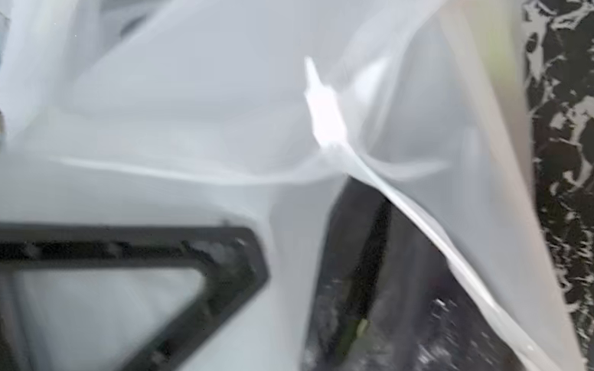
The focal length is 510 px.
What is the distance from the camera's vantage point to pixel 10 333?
4.64 inches

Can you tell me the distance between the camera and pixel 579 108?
22.6 centimetres

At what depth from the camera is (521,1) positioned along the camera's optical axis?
0.843 ft

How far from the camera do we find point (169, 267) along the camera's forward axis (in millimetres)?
123

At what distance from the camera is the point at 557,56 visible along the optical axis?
238mm

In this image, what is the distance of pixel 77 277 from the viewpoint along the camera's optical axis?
12.3 centimetres

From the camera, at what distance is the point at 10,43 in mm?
598

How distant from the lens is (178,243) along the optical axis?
12.4 centimetres

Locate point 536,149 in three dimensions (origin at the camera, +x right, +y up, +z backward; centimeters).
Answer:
(11.7, 1.7, -23.6)

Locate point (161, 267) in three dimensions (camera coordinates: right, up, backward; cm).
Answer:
(-2.8, -1.8, -12.3)

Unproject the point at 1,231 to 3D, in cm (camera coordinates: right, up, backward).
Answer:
(-5.4, -0.9, -11.4)

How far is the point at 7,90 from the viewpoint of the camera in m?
0.566
